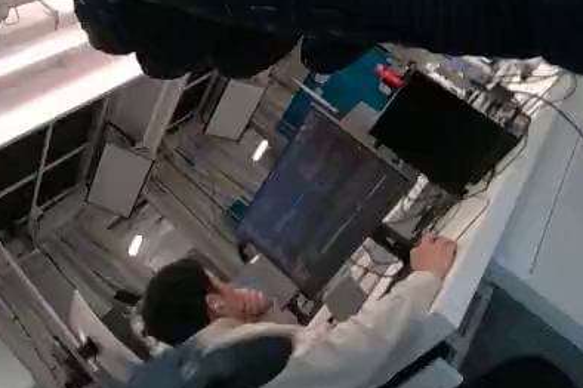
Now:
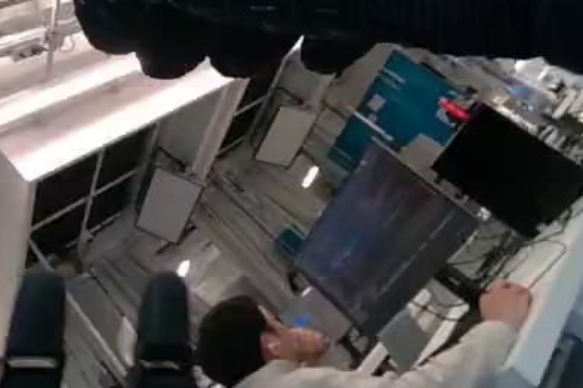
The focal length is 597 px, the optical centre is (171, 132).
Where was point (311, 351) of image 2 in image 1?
[254, 309]
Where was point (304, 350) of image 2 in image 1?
[247, 308]
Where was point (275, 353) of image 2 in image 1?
[220, 312]
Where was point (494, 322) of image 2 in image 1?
[422, 272]
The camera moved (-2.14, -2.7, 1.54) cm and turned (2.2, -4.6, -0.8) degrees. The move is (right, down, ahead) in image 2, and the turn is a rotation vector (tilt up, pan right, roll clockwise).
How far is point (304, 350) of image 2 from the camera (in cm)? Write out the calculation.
Same point in image 1: (247, 308)
Lens distortion: small
Without the rotation = (247, 308) rotated by (-2.2, 4.6, 0.8) degrees = (295, 337)
Parallax in y = 337 − 350 = -13 px
Pixels from centre = 337 − 132 = 205 px
Depth = (focal length × move down − pixels from centre × move ahead) / parallax = (597 × (-2.7) − 205 × 1.54) / (-13) = (-1611.9 − 315.7) / (-13) = -1927.6 / (-13) = 148.3 cm
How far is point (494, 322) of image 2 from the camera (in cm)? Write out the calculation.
Same point in image 1: (422, 272)
Lens distortion: small
Without the rotation = (422, 272) rotated by (-2.2, 4.6, 0.8) degrees = (481, 306)
Parallax in y = 306 − 322 = -16 px
Pixels from centre = 306 − 132 = 174 px
Depth = (focal length × move down − pixels from centre × move ahead) / parallax = (597 × (-2.7) − 174 × 1.54) / (-16) = (-1611.9 − 267.96) / (-16) = -1879.86 / (-16) = 117.5 cm
